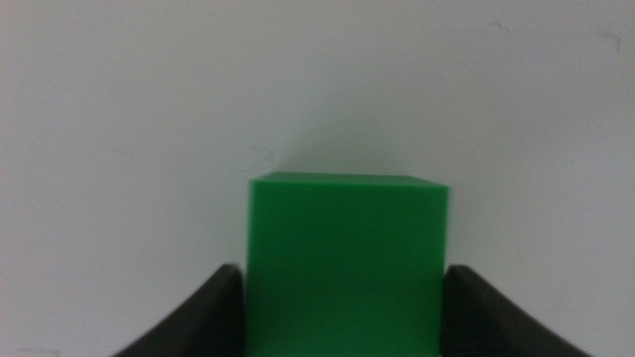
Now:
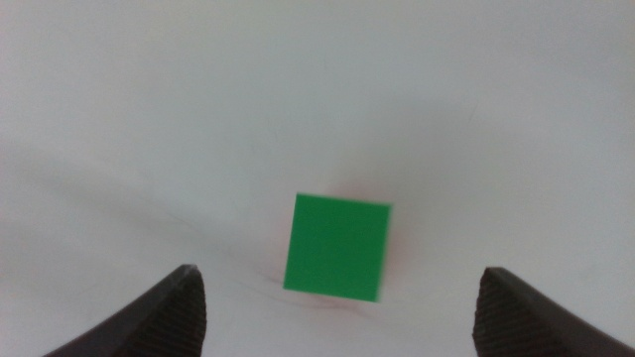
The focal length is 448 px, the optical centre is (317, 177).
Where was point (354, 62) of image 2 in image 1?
out of view
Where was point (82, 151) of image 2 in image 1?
out of view
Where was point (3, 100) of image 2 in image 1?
out of view
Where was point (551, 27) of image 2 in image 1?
[133, 113]
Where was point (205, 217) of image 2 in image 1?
out of view
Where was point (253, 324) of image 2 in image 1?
out of view
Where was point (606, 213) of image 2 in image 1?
out of view
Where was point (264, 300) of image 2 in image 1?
out of view
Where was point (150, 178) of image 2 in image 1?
out of view
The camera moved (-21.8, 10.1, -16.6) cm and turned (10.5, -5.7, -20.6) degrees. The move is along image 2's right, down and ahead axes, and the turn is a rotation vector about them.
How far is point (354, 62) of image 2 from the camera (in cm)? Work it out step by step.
In image 1: out of view, so can't triangulate
Estimated depth ~ 34.5 cm
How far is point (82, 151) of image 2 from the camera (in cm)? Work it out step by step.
In image 1: out of view, so can't triangulate
Estimated depth ~ 35.0 cm
